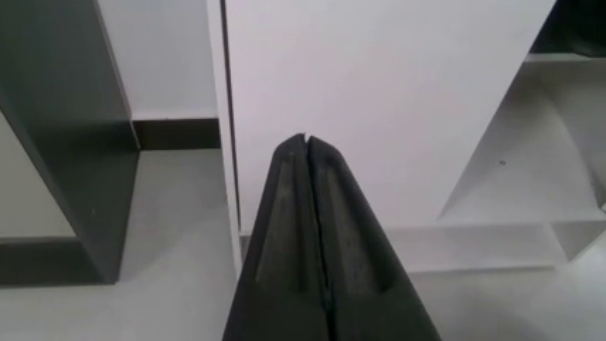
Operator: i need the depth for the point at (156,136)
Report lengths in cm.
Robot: ~87.8 cm
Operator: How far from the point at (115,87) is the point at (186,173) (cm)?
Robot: ~20.3 cm
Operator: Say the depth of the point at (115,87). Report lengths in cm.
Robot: ~74.8 cm
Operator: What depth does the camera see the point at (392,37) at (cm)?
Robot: ~41.3 cm
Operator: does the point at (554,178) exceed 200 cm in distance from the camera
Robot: No
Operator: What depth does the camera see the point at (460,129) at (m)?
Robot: ~0.525 m
